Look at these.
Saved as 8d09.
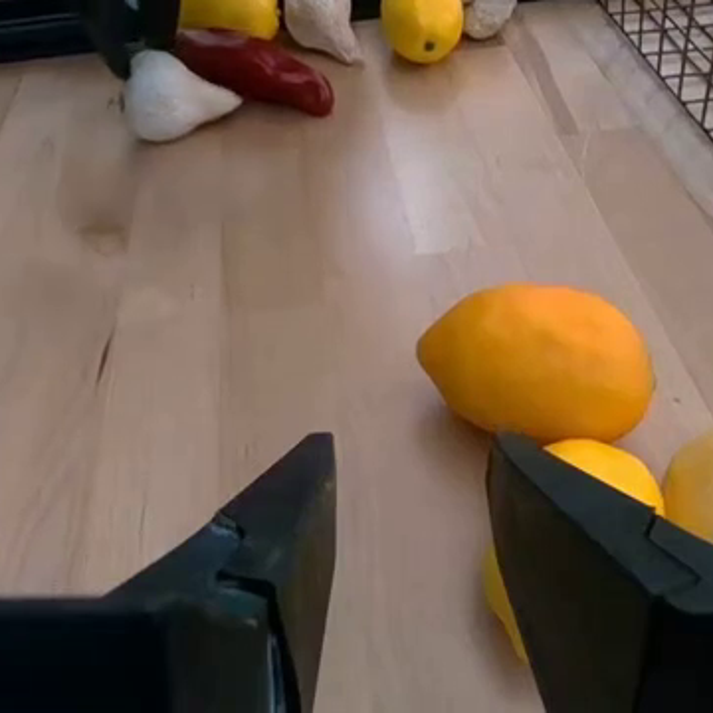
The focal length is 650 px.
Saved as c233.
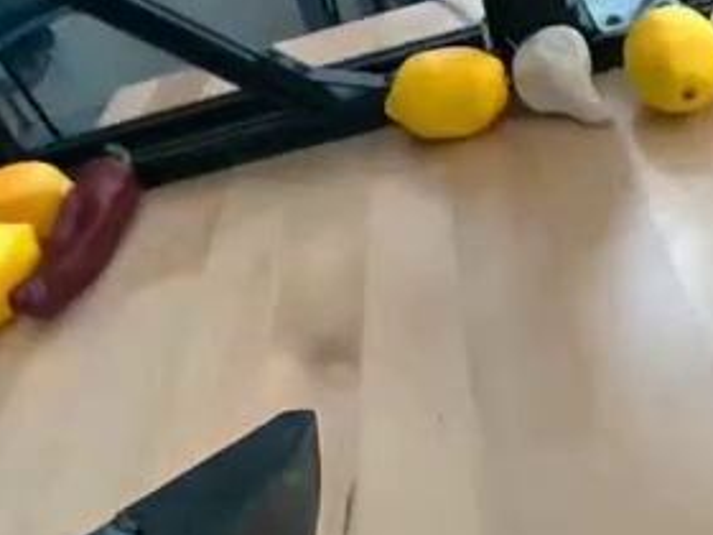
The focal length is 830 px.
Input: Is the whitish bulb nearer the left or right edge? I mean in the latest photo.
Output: right
